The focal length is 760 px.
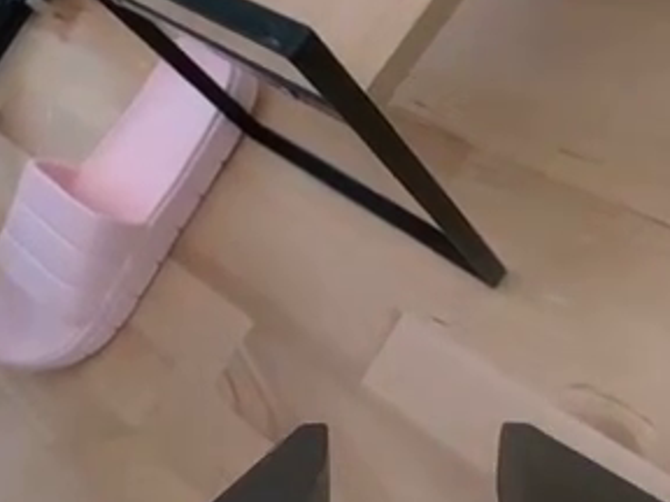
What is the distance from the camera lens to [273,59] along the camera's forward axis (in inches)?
9.15

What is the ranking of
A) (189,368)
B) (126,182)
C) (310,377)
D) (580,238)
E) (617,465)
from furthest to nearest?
(126,182) → (189,368) → (310,377) → (580,238) → (617,465)

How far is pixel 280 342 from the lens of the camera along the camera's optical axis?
0.413 meters

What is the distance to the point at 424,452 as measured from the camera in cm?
34.6

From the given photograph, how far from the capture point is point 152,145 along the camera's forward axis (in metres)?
0.488

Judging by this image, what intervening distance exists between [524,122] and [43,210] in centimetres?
28.2

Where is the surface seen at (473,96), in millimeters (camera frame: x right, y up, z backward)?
(74, 82, -410)

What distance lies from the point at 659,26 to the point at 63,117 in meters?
0.438

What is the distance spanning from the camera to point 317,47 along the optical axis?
22.1cm

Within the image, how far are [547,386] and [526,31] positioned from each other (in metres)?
0.193

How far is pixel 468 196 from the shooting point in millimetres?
387

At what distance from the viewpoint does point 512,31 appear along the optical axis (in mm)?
413

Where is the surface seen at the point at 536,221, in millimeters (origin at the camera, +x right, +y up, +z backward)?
(96, 13, -362)

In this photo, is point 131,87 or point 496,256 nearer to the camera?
point 496,256

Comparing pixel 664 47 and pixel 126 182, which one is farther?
pixel 126 182

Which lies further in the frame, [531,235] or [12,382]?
[12,382]

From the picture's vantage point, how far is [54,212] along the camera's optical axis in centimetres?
45.1

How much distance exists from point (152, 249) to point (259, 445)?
0.148 meters

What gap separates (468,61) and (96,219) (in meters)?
0.228

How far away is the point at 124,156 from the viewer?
495mm

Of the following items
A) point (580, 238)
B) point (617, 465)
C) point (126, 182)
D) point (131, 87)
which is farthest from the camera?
point (131, 87)

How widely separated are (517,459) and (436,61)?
364mm

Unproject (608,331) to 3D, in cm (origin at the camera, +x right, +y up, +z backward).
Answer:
(11.9, -3.5, -32.4)
